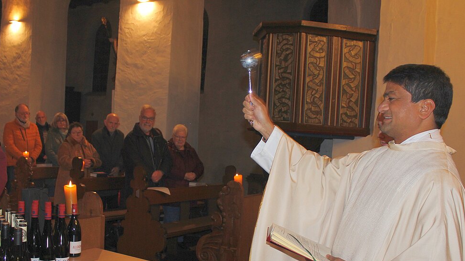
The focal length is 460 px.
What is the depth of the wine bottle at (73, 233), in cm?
263.9
